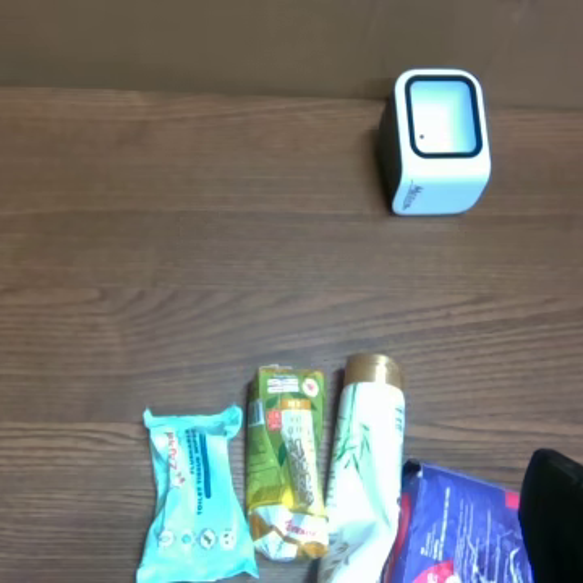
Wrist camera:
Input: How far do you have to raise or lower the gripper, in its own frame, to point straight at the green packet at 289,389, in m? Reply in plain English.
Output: In the gripper's own frame, the vertical correction needed to align with the green packet at 289,389 is 0.169 m down.
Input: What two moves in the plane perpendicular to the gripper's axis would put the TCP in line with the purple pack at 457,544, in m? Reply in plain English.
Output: To line the gripper up with the purple pack at 457,544 in its own frame, it should move 0.149 m to the right and 0.234 m down.
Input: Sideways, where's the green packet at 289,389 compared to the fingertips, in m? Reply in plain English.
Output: Measured sideways from the fingers, the position of the green packet at 289,389 is 0.040 m to the right.
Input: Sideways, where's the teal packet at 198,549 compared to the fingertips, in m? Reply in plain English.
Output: Measured sideways from the fingers, the position of the teal packet at 198,549 is 0.026 m to the left.
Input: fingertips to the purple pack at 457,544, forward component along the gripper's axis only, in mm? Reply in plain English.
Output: Counting only the direction the gripper points, the purple pack at 457,544 is ahead of the jaw tips by 170 mm.
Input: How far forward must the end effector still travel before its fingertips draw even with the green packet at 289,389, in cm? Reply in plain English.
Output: Along the gripper's pointing direction, the green packet at 289,389 lies ahead of the fingertips by 25.6 cm.
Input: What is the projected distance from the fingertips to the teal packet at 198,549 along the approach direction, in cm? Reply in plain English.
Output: The fingertips would draw even with the teal packet at 198,549 after a forward move of 17.9 cm.
